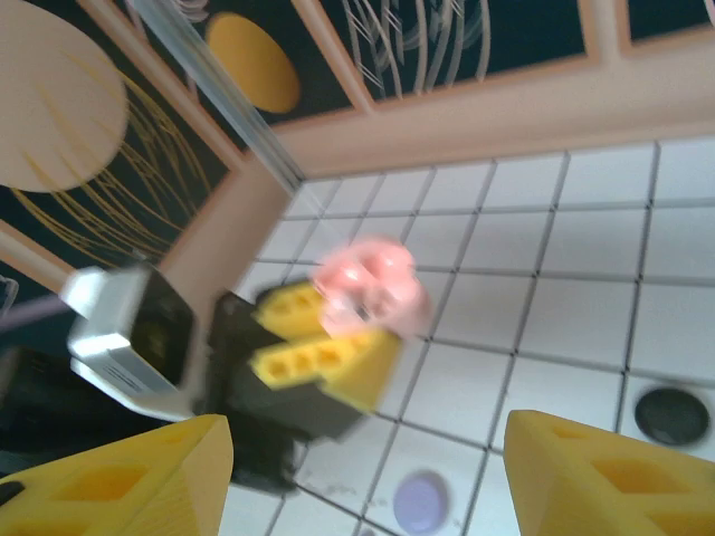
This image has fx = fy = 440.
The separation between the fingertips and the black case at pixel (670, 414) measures 354 millimetres.
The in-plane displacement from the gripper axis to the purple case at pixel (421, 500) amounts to 56 millimetres to the right and 292 millimetres down.
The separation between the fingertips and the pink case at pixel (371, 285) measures 108 millimetres.
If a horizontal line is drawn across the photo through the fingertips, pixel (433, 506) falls below it.
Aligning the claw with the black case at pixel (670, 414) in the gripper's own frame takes 241 millimetres to the right and 178 millimetres down.
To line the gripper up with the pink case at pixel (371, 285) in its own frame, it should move 4 millimetres to the right and 21 millimetres down.
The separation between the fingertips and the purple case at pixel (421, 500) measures 357 millimetres.
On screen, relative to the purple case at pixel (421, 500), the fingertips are higher.
